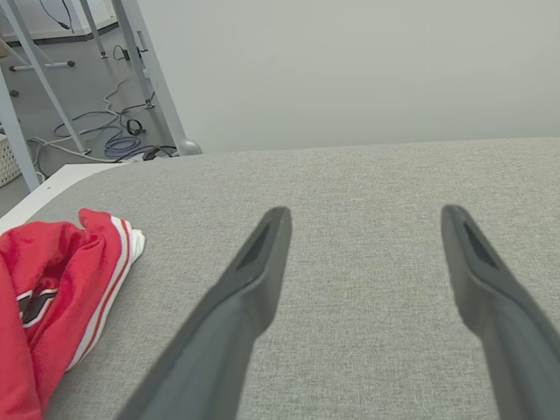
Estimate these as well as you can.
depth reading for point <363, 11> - 0.548 m
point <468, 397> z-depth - 0.202 m
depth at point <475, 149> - 0.407 m
